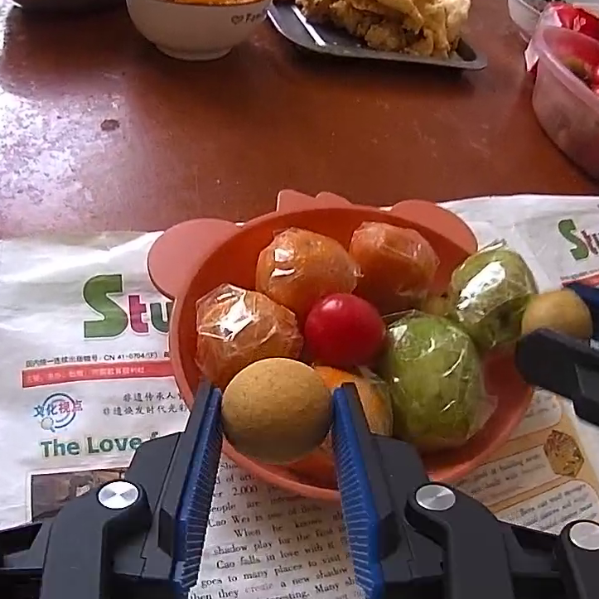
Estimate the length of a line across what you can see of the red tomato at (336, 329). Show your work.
Physical size ≈ 3.1 cm
Edges: (303, 324), (385, 338)
Size in pixels = √((385 - 303)² + (338 - 324)²) = 83 px
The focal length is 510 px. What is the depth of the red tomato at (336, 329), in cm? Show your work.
Distance from the camera = focal length · physical size / size in pixels = 510 · 3.1 / 83 = 19.0 cm
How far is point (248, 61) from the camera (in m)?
0.372
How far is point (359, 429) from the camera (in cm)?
10.3
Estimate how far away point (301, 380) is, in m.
0.117
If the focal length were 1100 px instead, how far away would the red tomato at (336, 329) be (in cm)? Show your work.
Distance from the camera = focal length · physical size / size in pixels = 1100 · 3.1 / 83 = 41.1 cm
